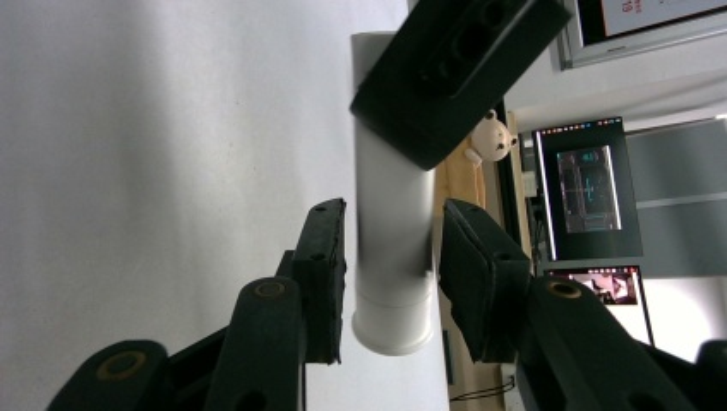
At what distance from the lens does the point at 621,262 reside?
1598 millimetres

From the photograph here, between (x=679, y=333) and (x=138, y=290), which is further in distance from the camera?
(x=679, y=333)

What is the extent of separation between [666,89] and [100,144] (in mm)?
1674

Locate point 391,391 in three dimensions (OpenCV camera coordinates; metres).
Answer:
(0.021, 0.138, 0.274)

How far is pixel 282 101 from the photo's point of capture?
186 mm

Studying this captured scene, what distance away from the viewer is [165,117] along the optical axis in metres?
0.121

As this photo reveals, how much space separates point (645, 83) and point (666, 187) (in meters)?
0.634

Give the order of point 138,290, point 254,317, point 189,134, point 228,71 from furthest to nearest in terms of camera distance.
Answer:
point 228,71
point 189,134
point 138,290
point 254,317

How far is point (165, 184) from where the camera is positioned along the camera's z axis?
4.64 inches

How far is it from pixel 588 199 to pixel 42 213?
1879mm

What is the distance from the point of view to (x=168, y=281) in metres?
0.115

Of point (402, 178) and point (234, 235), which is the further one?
point (234, 235)

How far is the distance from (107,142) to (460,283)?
100mm

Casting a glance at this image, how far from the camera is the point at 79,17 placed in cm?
9.9

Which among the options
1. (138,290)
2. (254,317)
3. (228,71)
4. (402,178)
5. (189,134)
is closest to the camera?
(254,317)

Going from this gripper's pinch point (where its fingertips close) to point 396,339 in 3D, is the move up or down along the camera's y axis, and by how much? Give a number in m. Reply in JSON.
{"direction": "down", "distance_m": 0.027}

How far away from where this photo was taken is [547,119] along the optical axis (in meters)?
1.535

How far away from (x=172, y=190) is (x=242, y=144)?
42 mm

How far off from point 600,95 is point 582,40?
205mm

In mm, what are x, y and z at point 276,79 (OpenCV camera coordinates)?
(-42, -62, 184)

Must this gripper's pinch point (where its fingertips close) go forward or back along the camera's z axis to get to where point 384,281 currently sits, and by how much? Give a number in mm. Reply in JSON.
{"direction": "back", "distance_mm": 22}

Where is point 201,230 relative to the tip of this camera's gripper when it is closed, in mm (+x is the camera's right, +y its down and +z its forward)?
(-65, 2, 17)

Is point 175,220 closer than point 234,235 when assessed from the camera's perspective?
Yes

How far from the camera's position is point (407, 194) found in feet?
0.268

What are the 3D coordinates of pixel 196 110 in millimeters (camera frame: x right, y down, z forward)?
(-60, -34, 133)

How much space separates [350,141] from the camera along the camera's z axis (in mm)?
259

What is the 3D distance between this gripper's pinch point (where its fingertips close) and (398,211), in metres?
0.029
